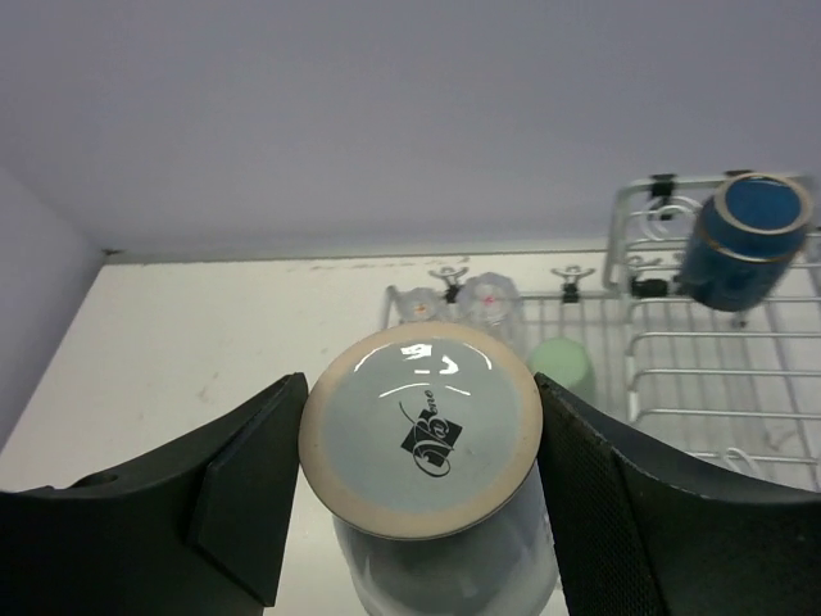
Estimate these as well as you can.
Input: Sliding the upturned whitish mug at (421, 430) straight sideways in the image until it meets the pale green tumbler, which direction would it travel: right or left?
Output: right
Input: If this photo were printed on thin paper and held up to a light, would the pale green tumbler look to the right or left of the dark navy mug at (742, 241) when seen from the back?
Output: right
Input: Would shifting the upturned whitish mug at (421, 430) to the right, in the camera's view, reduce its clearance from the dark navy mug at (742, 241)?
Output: yes
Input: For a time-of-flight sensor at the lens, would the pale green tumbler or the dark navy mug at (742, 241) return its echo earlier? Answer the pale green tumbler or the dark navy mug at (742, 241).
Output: the dark navy mug
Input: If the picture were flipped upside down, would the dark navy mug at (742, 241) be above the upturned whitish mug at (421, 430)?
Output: no
